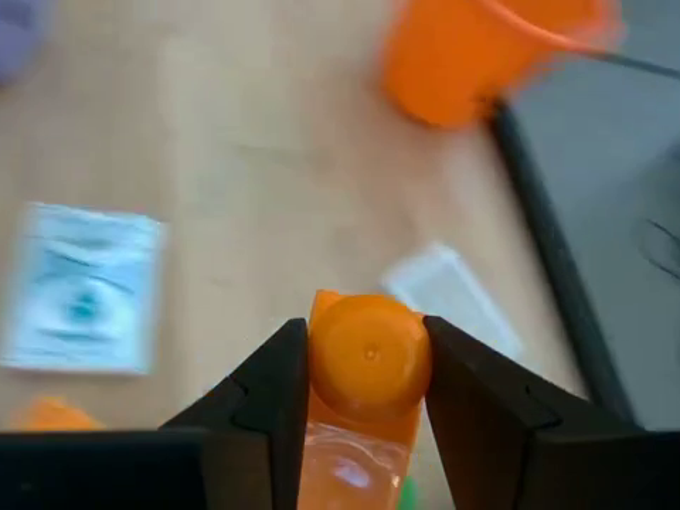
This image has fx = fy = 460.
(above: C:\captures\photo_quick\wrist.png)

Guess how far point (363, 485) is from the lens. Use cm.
10.5 cm, roughly.

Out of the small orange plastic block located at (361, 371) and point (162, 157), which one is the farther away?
Point (162, 157), by depth.

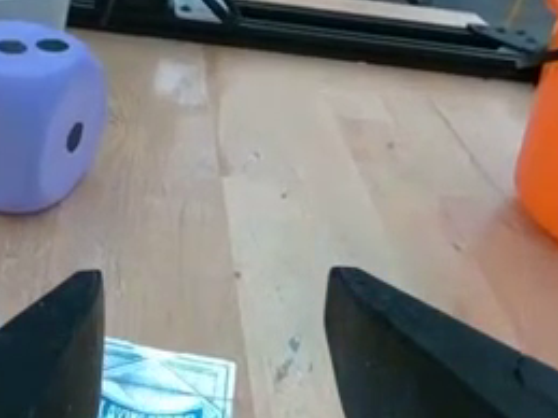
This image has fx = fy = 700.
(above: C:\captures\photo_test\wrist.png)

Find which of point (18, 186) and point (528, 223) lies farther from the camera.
Point (528, 223) sits farther back.

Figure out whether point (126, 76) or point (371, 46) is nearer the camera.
The closer one is point (126, 76).

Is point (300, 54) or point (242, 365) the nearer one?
It looks like point (242, 365) is nearer.

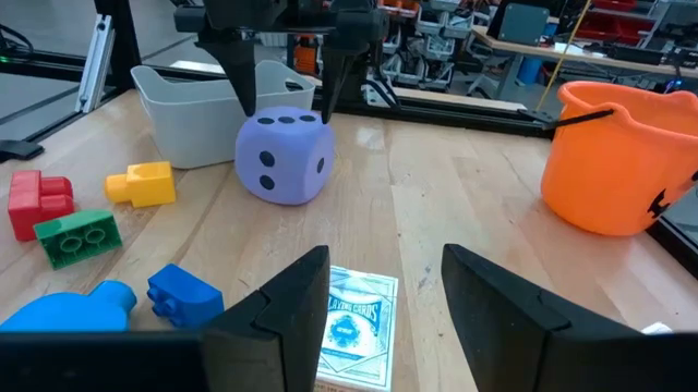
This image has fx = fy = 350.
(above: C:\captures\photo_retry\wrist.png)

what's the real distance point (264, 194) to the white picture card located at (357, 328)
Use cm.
Roughly 18.2 cm in a straight line.

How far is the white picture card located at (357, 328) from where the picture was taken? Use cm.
The camera is 23.5 cm from the white picture card located at (357, 328).

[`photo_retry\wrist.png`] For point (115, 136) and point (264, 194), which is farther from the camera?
Farther: point (115, 136)

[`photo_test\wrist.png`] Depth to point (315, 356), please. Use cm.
Roughly 32.5 cm from the viewpoint.

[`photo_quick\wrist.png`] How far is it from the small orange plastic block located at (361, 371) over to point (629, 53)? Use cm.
321.3 cm

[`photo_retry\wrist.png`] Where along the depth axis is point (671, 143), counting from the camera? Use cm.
It's roughly 29.5 cm from the lens.

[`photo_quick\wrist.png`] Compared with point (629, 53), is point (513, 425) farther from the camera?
No

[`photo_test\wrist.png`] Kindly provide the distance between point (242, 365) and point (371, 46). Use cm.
I get 39.9 cm.

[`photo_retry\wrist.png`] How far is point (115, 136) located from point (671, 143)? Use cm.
It's about 59.1 cm.

